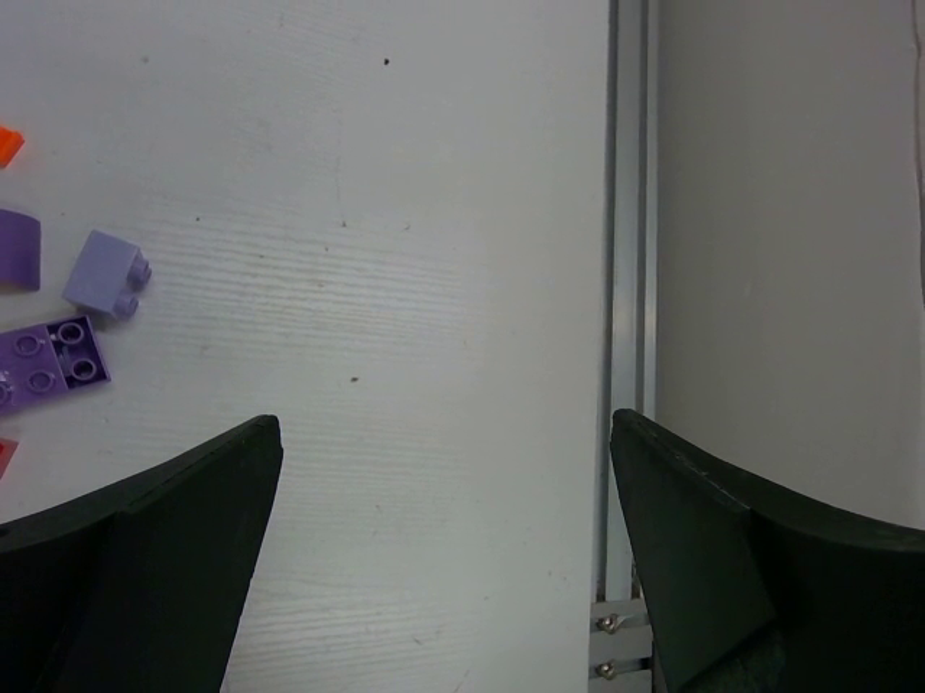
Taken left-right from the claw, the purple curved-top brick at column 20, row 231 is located 18.6 centimeters to the left.
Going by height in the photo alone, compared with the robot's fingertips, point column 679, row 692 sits lower.
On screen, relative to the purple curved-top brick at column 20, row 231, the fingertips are lower.
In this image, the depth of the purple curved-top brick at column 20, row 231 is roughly 24.4 centimeters.
